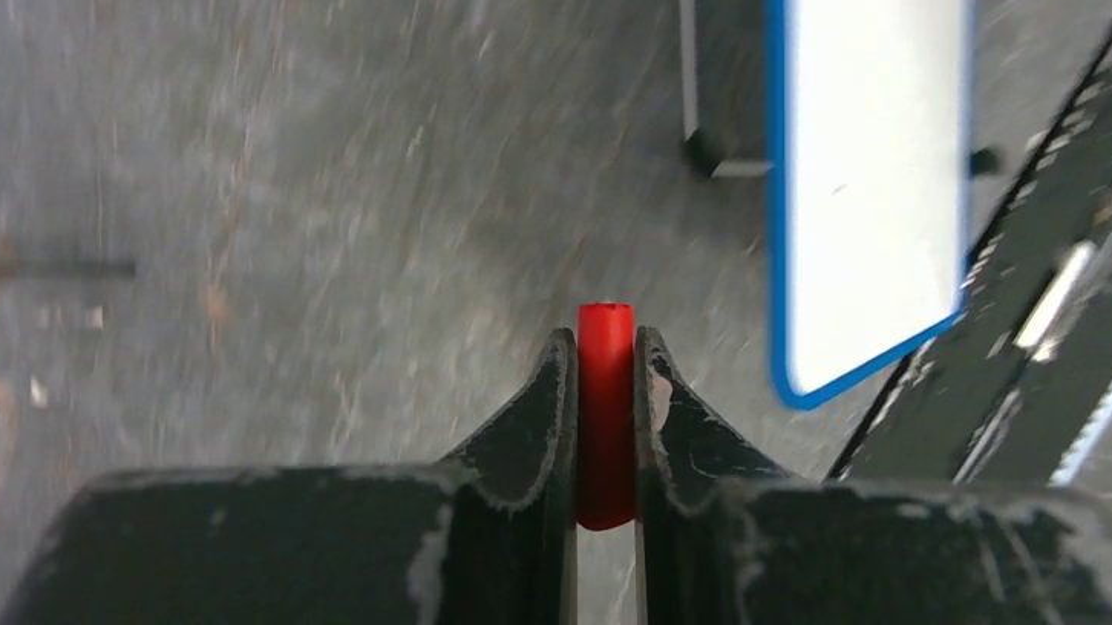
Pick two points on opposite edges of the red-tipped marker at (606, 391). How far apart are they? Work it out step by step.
True span ≈ 4.0 cm
Opposite edges: (605, 529), (607, 304)
Span in pixels = √((607 − 605)² + (529 − 304)²) = 225 px
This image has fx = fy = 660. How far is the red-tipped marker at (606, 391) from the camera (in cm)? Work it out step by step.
Depth = focal length × true span / span in pixels = 660 × 4.0 / 225 = 11.7 cm
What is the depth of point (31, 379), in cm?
32.8
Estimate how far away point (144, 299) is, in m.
0.330
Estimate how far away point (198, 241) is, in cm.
33.1
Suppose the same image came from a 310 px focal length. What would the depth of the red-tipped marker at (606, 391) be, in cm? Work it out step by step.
Depth = focal length × true span / span in pixels = 310 × 4.0 / 225 = 5.5 cm
